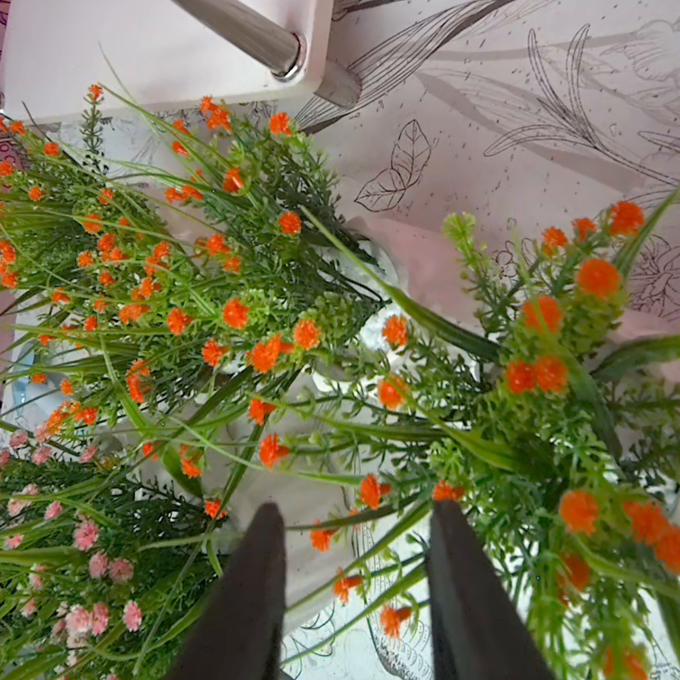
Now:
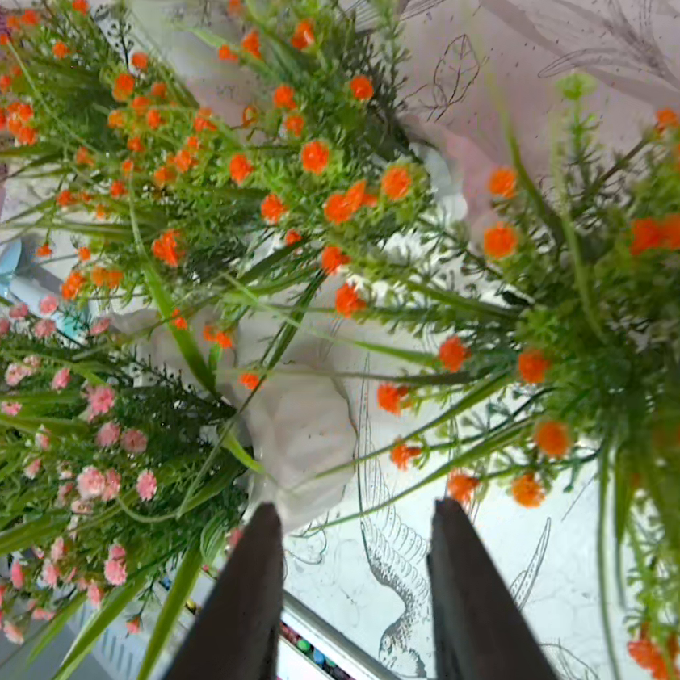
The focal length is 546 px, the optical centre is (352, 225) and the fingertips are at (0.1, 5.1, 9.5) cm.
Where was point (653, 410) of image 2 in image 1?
[549, 539]
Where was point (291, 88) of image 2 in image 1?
[224, 231]
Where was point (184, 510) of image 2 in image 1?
[169, 637]
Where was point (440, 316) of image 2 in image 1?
[371, 442]
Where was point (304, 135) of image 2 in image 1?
[241, 274]
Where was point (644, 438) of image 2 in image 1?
[551, 563]
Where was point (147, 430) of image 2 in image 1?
[133, 558]
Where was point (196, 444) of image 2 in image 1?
[188, 556]
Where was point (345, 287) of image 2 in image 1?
[268, 439]
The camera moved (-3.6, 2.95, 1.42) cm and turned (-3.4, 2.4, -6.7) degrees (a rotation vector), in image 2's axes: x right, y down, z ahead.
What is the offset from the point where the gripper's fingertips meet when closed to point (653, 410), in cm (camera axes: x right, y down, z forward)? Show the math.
Same point in image 1: (549, 539)
Lens distortion: small
Corrected for the turn = (549, 539) rotated by (3.4, -2.4, 6.7) degrees = (483, 512)
Shift in x = 483 - 653 = -170 px
Pixels from centre = 483 - 352 = 131 px
Depth = (focal length × move right - pixels from centre × move ahead) / shift = (546 × (-3.6) - 131 × 1.42) / (-170) = (-1965.6 - 186.02) / (-170) = -2151.62 / (-170) = 12.7 cm
Right of the camera ≈ 7.0 cm
Down from the camera ≈ 4.0 cm
From the fingertips = (right, down, depth) - fingertips = (7.0, 4.0, 12.7) - (0.1, 5.1, 9.5) = (6.9, -1.1, 3.2) cm
Would closing now pinch that exact spot? no
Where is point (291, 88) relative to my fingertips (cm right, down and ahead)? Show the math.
Same point in image 1: (224, 231)
Lens distortion: small, but non-square pixels can throw off triangulation
Estimated depth ≈ 18.9 cm
Right of the camera ≈ -2.1 cm
Down from the camera ≈ -4.4 cm
From the fingertips = (right, down, depth) - fingertips = (-2.1, -4.4, 18.9) - (0.1, 5.1, 9.5) = (-2.2, -9.5, 9.4) cm
Would closing now pinch that exact spot? no
